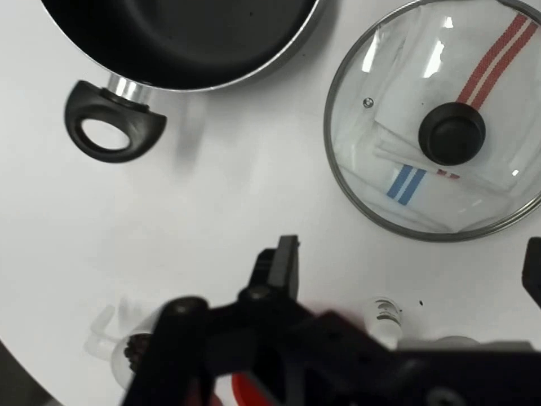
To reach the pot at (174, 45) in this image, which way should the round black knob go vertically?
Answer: up
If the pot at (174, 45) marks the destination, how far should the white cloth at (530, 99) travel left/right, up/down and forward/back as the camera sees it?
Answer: left: 362 millimetres, then up: 62 millimetres, then forward: 21 millimetres
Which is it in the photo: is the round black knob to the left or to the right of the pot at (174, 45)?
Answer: right
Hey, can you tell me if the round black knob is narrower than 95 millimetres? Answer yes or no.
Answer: yes
